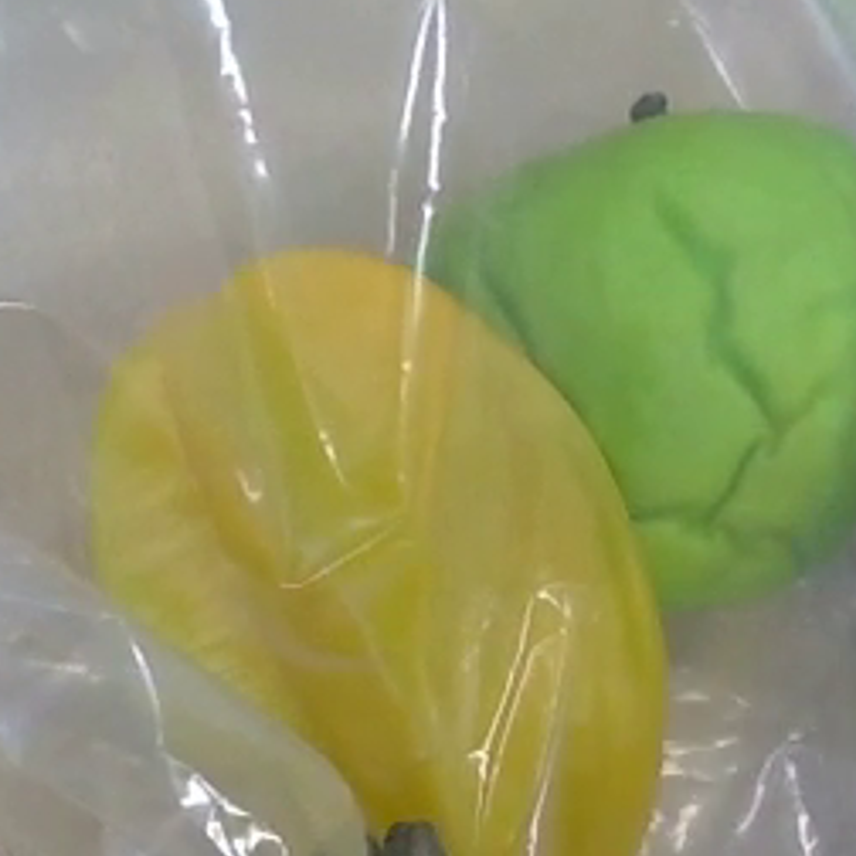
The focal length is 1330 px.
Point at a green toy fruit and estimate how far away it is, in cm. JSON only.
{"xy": [691, 270], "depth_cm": 16.3}
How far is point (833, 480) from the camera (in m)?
0.171
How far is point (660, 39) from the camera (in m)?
0.228
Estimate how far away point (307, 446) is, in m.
0.144
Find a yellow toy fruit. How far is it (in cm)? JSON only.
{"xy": [351, 501], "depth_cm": 14.4}
